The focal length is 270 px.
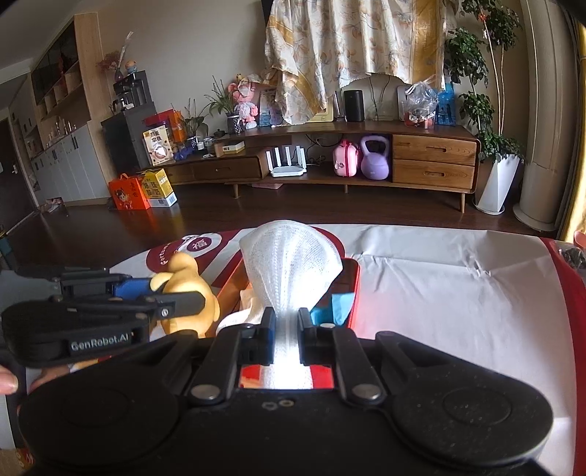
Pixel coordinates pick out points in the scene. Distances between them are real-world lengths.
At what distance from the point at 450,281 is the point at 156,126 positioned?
7.910 ft

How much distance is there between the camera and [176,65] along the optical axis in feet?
5.71

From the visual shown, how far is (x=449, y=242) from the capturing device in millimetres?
463

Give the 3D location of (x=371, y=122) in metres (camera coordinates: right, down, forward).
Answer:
(0.532, -0.800, 1.525)

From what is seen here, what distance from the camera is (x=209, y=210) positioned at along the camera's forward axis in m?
1.88

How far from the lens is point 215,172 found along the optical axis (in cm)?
186.4

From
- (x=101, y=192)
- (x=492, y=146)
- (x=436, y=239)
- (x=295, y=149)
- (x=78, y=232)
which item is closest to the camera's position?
(x=436, y=239)

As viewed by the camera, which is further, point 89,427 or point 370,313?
point 370,313

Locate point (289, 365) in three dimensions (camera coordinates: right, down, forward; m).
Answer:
(0.001, 0.054, 0.120)

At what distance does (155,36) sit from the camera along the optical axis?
1.60 meters

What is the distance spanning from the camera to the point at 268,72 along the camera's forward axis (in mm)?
1515

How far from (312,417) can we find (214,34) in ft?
7.42

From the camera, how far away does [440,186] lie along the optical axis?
1.37 meters

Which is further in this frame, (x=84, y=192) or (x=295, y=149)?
(x=84, y=192)

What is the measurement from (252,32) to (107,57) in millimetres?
1504

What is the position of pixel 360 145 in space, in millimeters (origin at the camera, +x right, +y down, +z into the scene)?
(432, -613, 1490)

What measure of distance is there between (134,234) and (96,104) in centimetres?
161.0

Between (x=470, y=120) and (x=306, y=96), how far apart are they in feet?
3.47

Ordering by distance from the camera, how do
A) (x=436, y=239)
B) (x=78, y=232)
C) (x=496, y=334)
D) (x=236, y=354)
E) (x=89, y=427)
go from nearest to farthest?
1. (x=89, y=427)
2. (x=236, y=354)
3. (x=496, y=334)
4. (x=436, y=239)
5. (x=78, y=232)

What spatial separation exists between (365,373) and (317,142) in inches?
76.07

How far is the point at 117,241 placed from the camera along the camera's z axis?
177.5 centimetres

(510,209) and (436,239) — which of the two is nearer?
(436,239)

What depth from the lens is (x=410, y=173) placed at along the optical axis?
4.569ft
